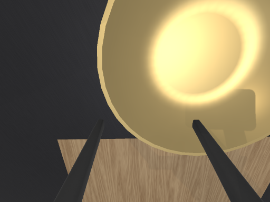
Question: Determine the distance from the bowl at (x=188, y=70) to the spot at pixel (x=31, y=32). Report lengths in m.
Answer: Around 0.128 m, point to point.

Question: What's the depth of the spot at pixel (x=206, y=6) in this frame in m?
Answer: Roughly 0.114 m from the viewpoint.

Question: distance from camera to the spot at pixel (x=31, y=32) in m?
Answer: That's 0.126 m.

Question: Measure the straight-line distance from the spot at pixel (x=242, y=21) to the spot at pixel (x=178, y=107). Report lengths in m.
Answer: Somewhere around 0.080 m.

